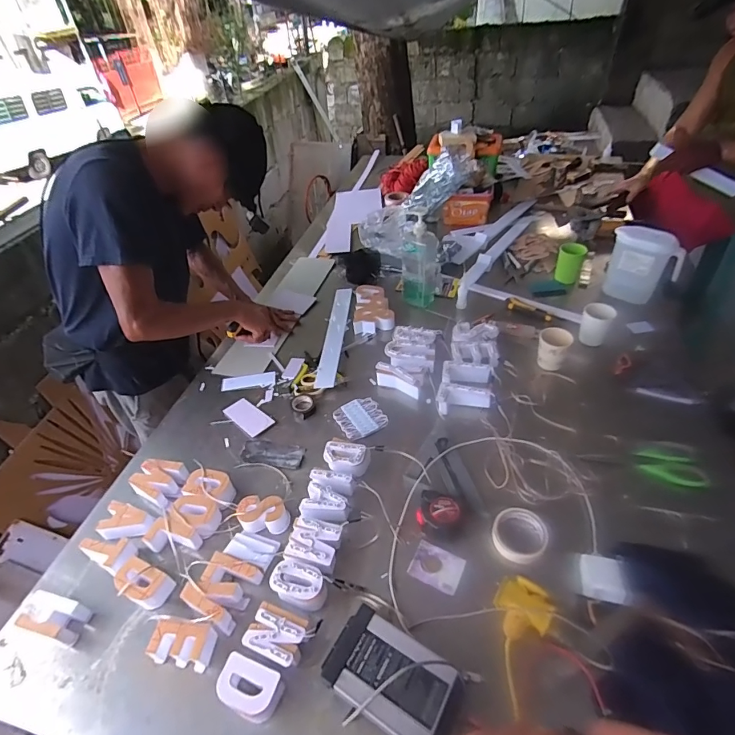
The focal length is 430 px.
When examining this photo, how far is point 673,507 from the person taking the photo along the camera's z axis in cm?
78.8

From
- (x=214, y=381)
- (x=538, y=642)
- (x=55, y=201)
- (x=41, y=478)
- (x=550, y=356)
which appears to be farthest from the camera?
(x=41, y=478)

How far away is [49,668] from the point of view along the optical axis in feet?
2.234

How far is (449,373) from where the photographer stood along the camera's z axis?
101.8 centimetres

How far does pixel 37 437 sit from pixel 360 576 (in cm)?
126.0

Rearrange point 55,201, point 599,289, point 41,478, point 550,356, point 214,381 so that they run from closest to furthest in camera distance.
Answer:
point 55,201, point 550,356, point 214,381, point 599,289, point 41,478

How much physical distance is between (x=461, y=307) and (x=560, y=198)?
3.040 ft

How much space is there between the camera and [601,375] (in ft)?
3.438

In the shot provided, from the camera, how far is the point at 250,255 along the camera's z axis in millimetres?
2553

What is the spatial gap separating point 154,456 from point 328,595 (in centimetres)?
47.9

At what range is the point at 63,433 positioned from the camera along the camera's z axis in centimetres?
148.6

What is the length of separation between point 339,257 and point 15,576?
137.3cm

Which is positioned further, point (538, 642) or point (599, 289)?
point (599, 289)

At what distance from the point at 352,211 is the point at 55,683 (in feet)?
5.522

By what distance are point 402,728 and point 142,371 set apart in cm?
94.2

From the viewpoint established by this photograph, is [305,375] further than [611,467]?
Yes

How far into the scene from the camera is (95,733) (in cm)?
62.2

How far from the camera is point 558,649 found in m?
0.615

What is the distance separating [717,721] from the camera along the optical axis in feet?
1.790

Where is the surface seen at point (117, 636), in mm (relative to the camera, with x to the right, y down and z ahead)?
(-403, 435, 700)

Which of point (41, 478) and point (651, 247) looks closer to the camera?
point (651, 247)

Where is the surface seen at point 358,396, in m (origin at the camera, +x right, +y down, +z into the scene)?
(-0.023, 0.070, 1.035)

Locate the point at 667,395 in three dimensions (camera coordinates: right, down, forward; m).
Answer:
(0.671, 0.063, 0.967)
